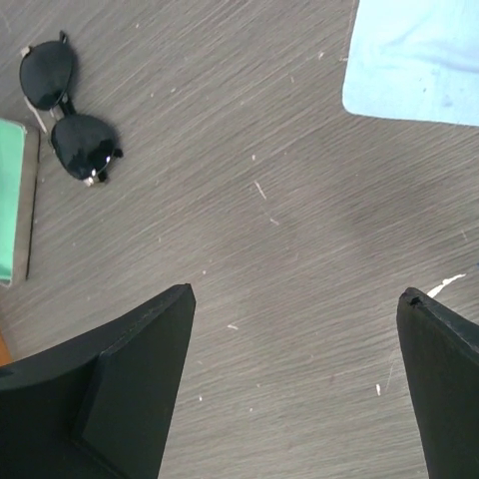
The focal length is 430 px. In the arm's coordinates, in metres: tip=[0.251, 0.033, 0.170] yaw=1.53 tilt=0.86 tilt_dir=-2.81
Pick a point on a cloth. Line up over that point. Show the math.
Cloth: at (465, 62)
Where the gripper would land: (386, 251)
Gap right in the image ≈ 0.048 m
Gap up in the image ≈ 0.119 m
Image right, in the arm's axes = (cos(yaw), sin(yaw)) = (cos(1.53), sin(1.53)) = (0.041, 0.999)
Image up, in the arm's axes = (-sin(yaw), cos(yaw)) = (-0.999, 0.041)
Move = gap right × image right + gap up × image up = 0.048 × (0.041, 0.999) + 0.119 × (-0.999, 0.041) = (-0.117, 0.053) m
Goal = tip + move = (0.251, 0.033) + (-0.117, 0.053) = (0.134, 0.086) m
Length of the move = √((-0.117)² + 0.053²) = 0.128 m
Already lined up (within 0.02 m)? 0.128 ≥ 0.02, so no
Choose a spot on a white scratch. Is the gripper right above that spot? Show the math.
White scratch: at (444, 283)
Where the gripper would land: (386, 251)
Gap right in the image ≈ 0.039 m
Gap up in the image ≈ -0.020 m
Image right, in the arm's axes = (cos(yaw), sin(yaw)) = (cos(1.53), sin(1.53)) = (0.041, 0.999)
Image up, in the arm's axes = (-sin(yaw), cos(yaw)) = (-0.999, 0.041)
Move = gap right × image right + gap up × image up = 0.039 × (0.041, 0.999) + (-0.020) × (-0.999, 0.041) = (0.022, 0.038) m
Goal = tip + move = (0.251, 0.033) + (0.022, 0.038) = (0.273, 0.071) m
Length of the move = √(0.022² + 0.038²) = 0.044 m
Lined up (within 0.02 m)? 0.044 ≥ 0.02, so no
